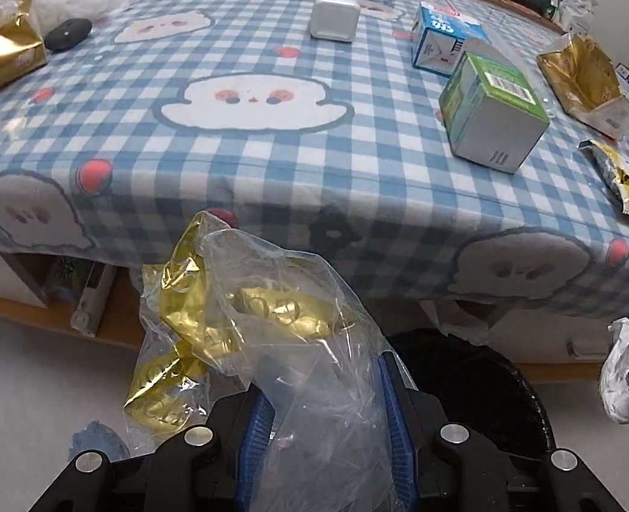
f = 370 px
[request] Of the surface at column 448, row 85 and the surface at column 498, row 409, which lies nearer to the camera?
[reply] Looks like the surface at column 448, row 85.
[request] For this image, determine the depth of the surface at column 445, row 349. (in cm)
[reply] Roughly 36.7 cm from the viewpoint.
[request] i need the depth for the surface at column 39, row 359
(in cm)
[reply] 52.4 cm or so.
